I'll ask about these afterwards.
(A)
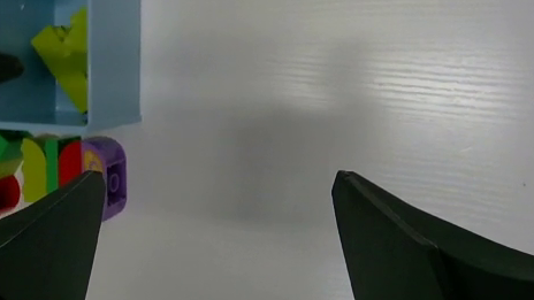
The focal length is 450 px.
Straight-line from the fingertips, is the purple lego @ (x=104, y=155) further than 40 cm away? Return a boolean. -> false
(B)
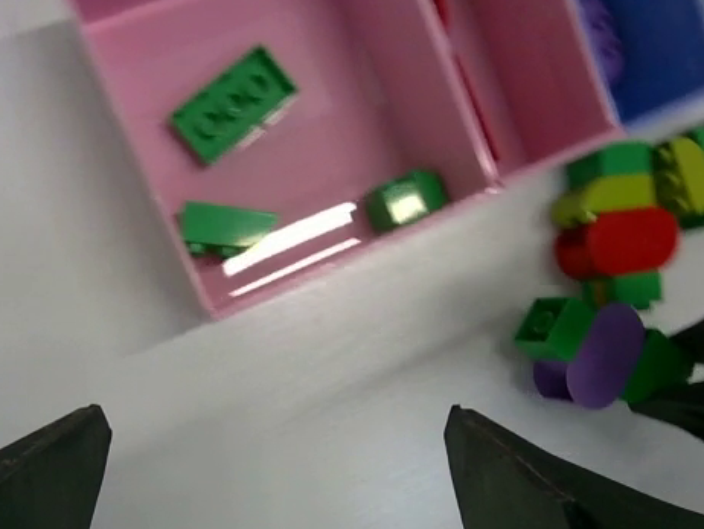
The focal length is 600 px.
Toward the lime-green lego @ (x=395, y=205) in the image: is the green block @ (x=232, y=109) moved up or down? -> down
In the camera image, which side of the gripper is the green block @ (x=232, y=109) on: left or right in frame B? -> left
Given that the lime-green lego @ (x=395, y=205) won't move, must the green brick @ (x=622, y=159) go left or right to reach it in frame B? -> left
